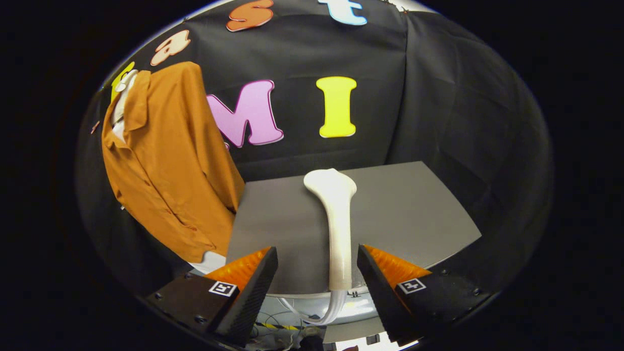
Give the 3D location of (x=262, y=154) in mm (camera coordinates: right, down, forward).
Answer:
(-248, -119, 793)

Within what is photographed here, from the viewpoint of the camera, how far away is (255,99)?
1.989 feet

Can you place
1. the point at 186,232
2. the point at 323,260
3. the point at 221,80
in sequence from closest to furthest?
the point at 323,260, the point at 186,232, the point at 221,80

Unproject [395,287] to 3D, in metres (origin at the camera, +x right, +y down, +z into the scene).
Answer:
(0.049, 0.076, 0.066)

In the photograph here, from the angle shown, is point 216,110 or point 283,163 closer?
point 216,110

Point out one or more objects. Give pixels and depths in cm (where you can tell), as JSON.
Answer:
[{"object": "orange shirt", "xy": [168, 158]}, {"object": "white garment steamer", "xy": [336, 230]}, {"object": "grey tabletop", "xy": [415, 213], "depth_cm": 29.7}]

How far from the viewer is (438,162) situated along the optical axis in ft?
2.337

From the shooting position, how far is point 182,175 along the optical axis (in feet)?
0.854

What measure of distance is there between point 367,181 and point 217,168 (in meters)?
0.352

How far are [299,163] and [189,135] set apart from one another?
0.661 meters

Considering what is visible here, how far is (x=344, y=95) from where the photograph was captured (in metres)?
0.670

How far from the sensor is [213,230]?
349 mm

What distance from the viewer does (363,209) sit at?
33.0 cm

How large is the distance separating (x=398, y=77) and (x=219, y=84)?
2.820ft

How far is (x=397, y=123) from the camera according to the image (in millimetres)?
833

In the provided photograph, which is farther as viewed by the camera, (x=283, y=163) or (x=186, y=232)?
(x=283, y=163)

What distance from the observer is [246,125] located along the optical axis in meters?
0.677

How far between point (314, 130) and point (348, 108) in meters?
0.206
